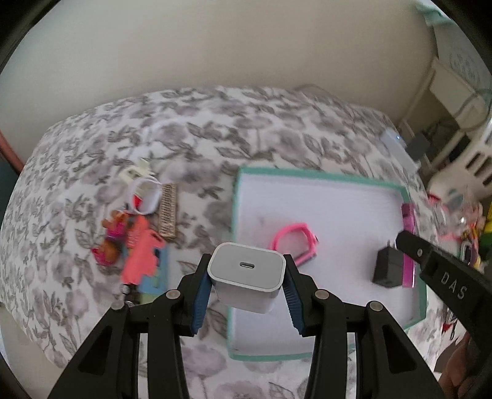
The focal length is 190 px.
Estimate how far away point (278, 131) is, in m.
0.319
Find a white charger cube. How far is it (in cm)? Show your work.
Location: (246, 276)
Edge pixels: (207, 269), (281, 285)
Apparent span = sqrt((281 - 207)^2 + (285 - 269)^2) = 76 px
True span ≈ 4.1 cm
Depth = focal length * true span / apparent span = 190 * 4.1 / 76 = 10.2 cm
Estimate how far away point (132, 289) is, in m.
0.177
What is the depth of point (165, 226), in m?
0.228
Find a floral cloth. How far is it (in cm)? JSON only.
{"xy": [195, 136], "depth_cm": 31.5}
